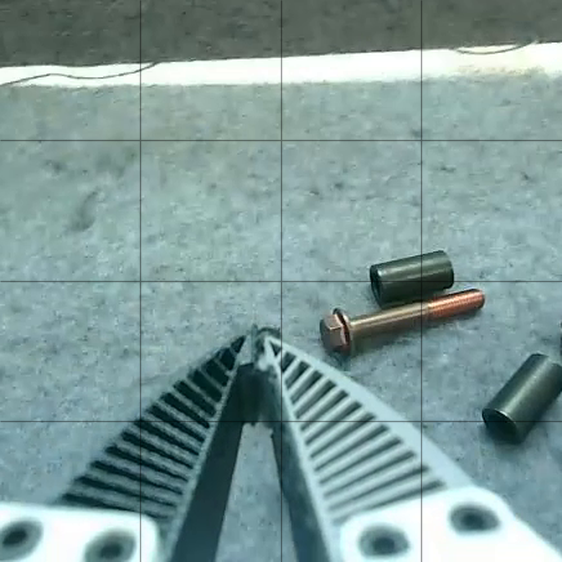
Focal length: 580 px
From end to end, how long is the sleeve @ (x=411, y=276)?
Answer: ~37 mm
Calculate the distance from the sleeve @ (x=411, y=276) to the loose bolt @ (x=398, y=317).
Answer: ~20 mm
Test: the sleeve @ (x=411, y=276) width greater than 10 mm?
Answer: yep
